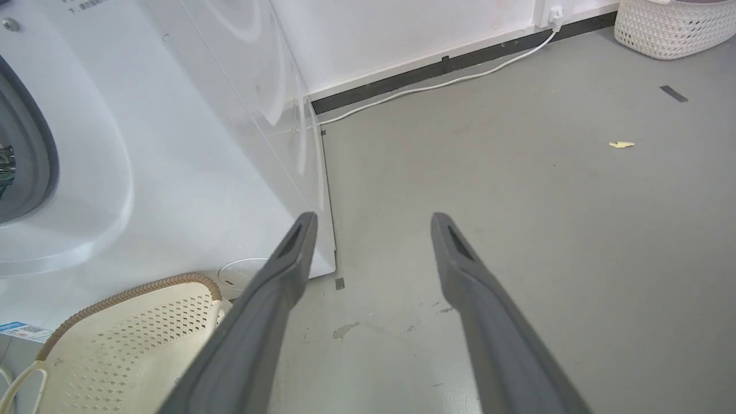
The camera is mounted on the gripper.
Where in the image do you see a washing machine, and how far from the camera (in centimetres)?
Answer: (173, 144), 24.3 centimetres
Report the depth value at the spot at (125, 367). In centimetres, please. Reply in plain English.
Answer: The camera's distance to the spot at (125, 367) comes out to 46.3 centimetres.
